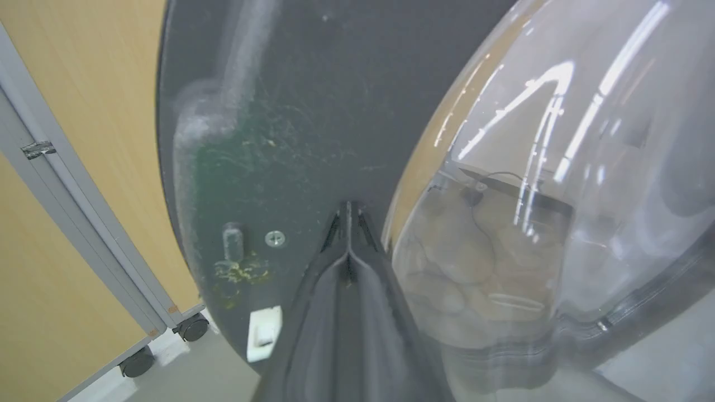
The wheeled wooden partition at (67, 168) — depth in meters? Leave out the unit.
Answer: 0.317
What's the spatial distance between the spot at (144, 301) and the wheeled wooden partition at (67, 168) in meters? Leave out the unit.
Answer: 0.248
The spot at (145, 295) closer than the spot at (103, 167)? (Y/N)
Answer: N
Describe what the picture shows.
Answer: A dark gripper points at a large grey-green panel with a screw and a small white piece on it, next to a shiny transparent curved cover, with light wood-coloured panels on black casters at the left.
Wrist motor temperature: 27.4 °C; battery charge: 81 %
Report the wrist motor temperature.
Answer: The wrist motor temperature is 27.4 °C.
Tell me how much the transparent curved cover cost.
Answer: The photo can't show what the cover cost, so I can't tell.
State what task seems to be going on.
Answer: The gripper appears to be positioned close to a large dark panel beside a clear, curved cover, but the exact task is unclear.
